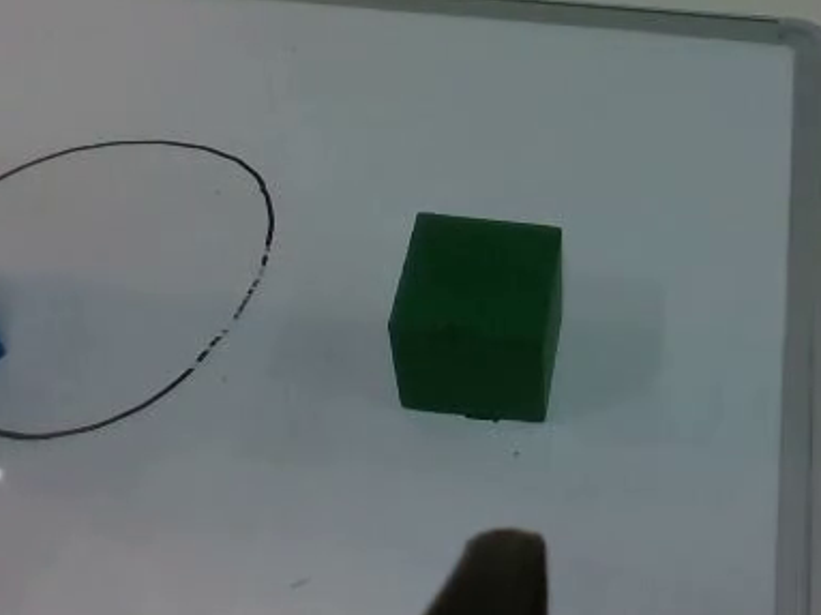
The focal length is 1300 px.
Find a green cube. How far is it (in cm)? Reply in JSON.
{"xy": [476, 318], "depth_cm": 41.1}
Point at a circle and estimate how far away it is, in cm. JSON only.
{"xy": [103, 288], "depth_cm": 48.0}
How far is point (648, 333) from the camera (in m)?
0.470
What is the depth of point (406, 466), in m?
0.432
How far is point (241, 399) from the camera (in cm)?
44.9
